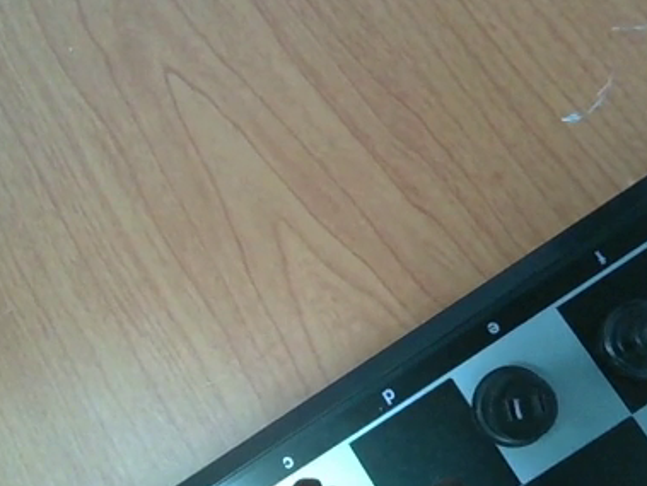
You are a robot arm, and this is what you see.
For the log: distance between the point at 93,471 and the point at 625,123, in mm? Answer: Roughly 185 millimetres
Which of the point at 338,428 and the point at 343,191 is the camera farther from? Answer: The point at 343,191
Report the point-to-point distance between the point at 343,191 and the point at 582,464. (Unit: mm) Answer: Roughly 100 millimetres
Guess how far the point at 582,464 is from the lens. (Unit: mm) Answer: Roughly 155 millimetres
Need depth of the point at 410,268 from the camera. (Unit: mm) Answer: Roughly 191 millimetres
Depth reading at the point at 574,81, in mm? Answer: Roughly 192 millimetres
